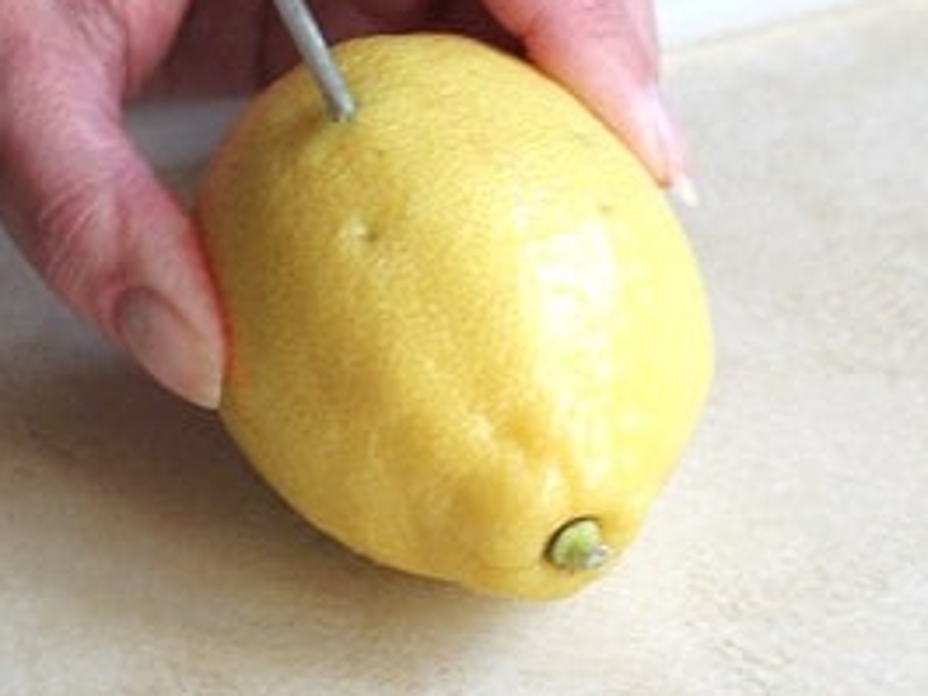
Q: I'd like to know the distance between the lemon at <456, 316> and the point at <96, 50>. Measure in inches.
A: 3.2 inches.
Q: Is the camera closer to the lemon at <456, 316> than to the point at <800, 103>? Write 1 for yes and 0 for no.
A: 1
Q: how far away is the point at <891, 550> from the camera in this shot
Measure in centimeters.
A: 53.0 centimeters.
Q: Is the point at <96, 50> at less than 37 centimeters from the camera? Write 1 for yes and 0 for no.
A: 0
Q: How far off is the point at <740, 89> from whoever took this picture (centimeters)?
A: 61.5 centimeters.
